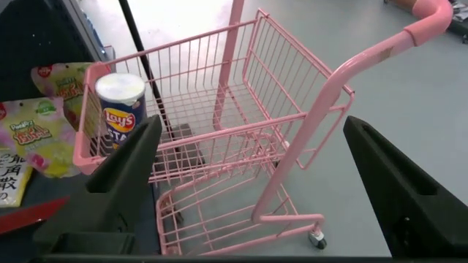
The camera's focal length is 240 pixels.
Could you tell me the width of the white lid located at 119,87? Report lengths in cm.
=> It's about 6.9 cm across.
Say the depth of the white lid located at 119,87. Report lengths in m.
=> 0.357 m or so.
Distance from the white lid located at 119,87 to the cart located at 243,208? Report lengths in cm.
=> roughly 81.9 cm
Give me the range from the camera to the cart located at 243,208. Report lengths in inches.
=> Looks like 41.0 in.
